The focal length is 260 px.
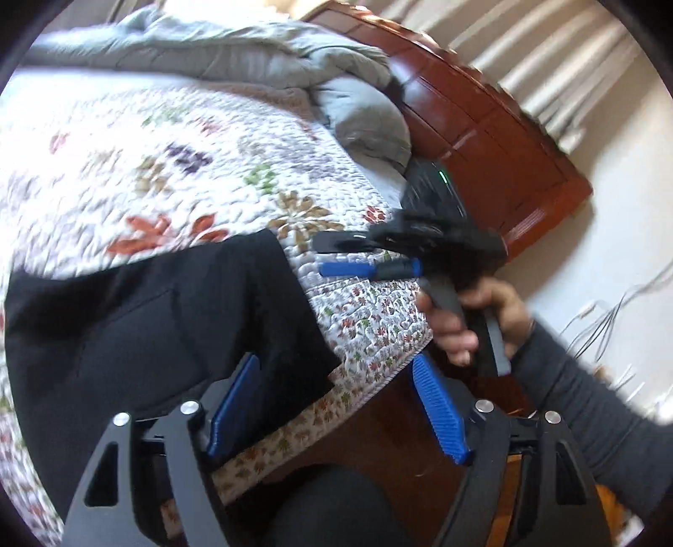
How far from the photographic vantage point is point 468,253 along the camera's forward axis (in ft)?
0.673

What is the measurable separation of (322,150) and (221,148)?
0.280 metres

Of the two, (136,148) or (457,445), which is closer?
(457,445)

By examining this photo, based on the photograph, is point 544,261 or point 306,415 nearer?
point 306,415

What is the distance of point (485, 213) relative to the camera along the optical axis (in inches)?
30.71

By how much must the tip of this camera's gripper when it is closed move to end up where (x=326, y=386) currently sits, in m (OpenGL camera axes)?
(-0.010, -0.063, -0.110)

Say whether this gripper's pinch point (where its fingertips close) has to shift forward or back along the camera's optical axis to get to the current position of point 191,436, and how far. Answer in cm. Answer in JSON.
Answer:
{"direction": "back", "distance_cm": 6.6}

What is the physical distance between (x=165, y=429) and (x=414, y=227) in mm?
198

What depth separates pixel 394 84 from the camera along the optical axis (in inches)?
32.83

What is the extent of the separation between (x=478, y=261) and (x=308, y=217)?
265mm

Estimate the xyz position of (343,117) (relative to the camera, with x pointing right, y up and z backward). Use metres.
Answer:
(0.018, 0.461, -0.596)

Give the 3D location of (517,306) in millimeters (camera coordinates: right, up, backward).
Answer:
(180, -20, -210)

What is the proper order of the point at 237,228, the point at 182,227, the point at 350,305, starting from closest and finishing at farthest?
the point at 182,227 → the point at 237,228 → the point at 350,305

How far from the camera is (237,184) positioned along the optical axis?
0.344m

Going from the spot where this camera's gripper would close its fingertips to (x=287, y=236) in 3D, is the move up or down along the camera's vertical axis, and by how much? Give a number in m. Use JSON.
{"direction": "up", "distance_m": 0.102}

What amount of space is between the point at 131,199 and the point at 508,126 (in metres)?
1.108

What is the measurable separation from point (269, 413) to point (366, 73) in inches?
40.45

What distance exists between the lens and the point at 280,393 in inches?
7.78

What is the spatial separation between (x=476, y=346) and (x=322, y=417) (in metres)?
0.172

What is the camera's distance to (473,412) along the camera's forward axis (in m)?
0.078

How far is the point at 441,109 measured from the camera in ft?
2.537

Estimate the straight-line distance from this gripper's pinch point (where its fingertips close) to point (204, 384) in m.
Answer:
0.128

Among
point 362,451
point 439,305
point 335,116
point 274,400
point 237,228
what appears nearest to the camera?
point 274,400

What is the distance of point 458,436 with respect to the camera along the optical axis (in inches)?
2.79

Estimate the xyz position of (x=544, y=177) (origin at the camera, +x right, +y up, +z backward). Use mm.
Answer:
(748, 392, -639)

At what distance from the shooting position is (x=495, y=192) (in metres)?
0.747

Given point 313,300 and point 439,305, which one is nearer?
point 439,305
